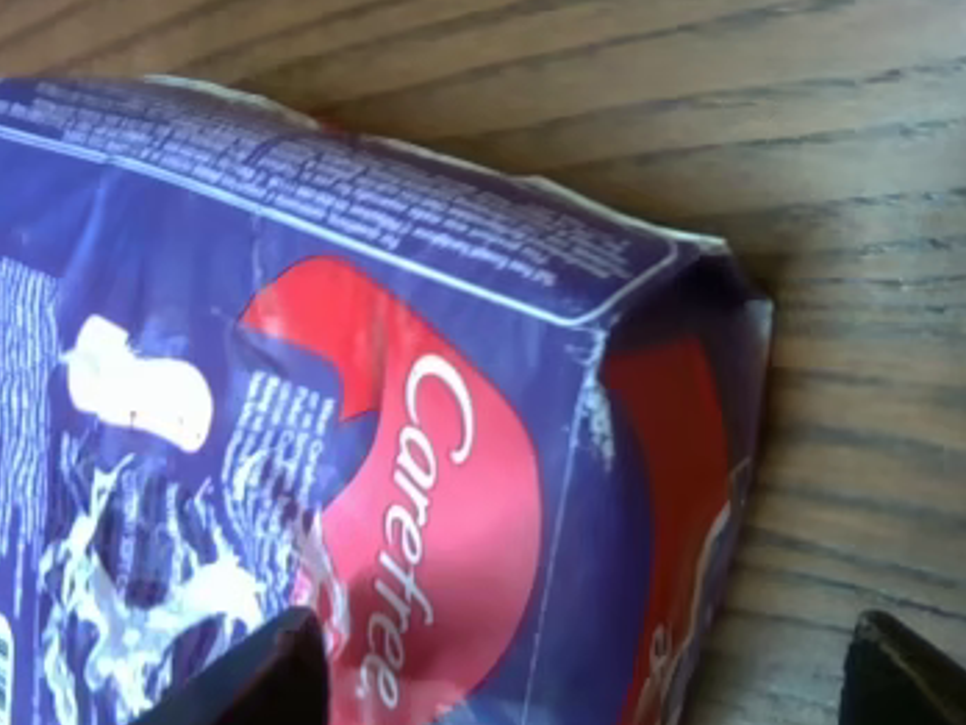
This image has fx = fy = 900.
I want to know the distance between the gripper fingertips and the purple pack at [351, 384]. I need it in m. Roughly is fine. Close to 0.04 m.
